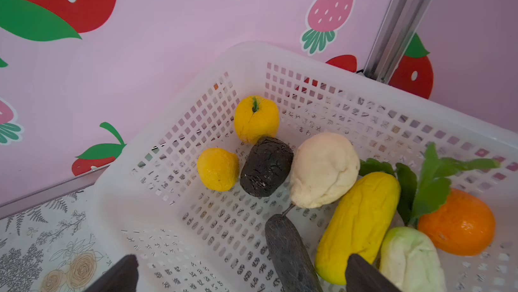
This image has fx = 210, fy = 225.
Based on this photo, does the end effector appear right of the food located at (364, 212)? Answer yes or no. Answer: no
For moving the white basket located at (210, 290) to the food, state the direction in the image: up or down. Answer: up
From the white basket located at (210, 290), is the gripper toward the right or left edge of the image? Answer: right
